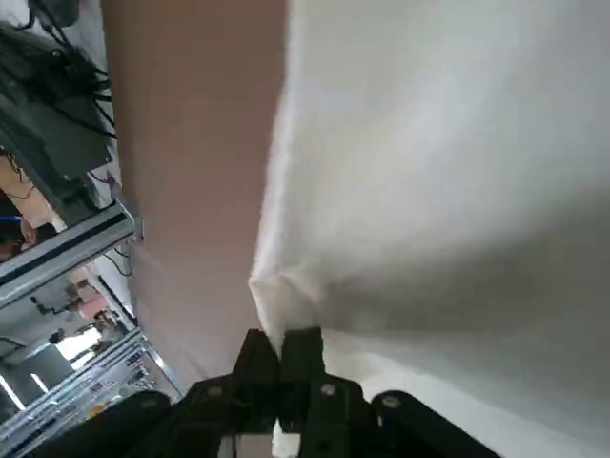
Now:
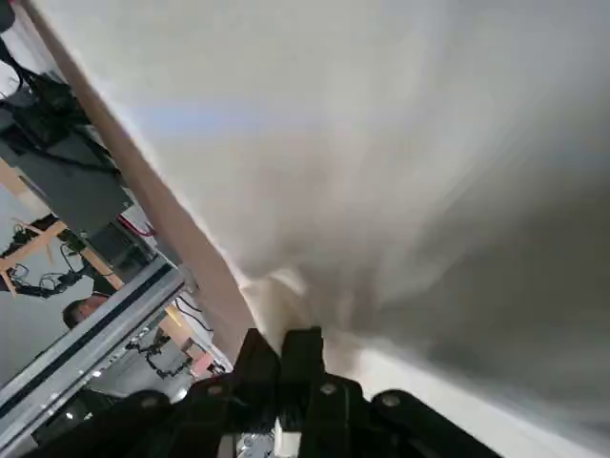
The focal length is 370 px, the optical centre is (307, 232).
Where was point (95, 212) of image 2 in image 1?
[80, 160]
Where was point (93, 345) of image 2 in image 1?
[44, 268]
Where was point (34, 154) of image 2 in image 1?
[43, 104]
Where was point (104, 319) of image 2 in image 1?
[57, 247]
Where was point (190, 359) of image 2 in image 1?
[79, 300]
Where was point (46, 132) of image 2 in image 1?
[61, 90]
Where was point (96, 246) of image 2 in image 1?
[44, 177]
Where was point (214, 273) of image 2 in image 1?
[171, 233]
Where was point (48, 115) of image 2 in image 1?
[68, 80]
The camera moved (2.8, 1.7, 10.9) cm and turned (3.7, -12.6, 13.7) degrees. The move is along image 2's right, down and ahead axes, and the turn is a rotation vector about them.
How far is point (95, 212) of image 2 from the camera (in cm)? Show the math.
In image 1: (80, 160)
Lens distortion: small
With the camera's turn undone = (80, 160) rotated by (-3.7, 12.6, -13.7) degrees = (174, 231)
Parallax in x = 174 − 95 = 79 px
Pixels from centre = 174 − 307 = -133 px
Depth = (focal length × move right − pixels from centre × move ahead) / parallax = (370 × 2.8 − (-133) × 10.9) / 79 = (1036 − (-1449.7)) / 79 = 2485.7 / 79 = 31.5 cm
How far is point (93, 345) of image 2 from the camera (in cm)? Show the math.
In image 1: (44, 268)
Lens distortion: small
With the camera's turn undone = (44, 268) rotated by (-3.7, 12.6, -13.7) degrees = (165, 333)
Parallax in x = 165 − 93 = 72 px
Pixels from centre = 165 − 307 = -142 px
Depth = (focal length × move right − pixels from centre × move ahead) / parallax = (370 × 2.8 − (-142) × 10.9) / 72 = (1036 − (-1547.8)) / 72 = 2583.8 / 72 = 35.9 cm
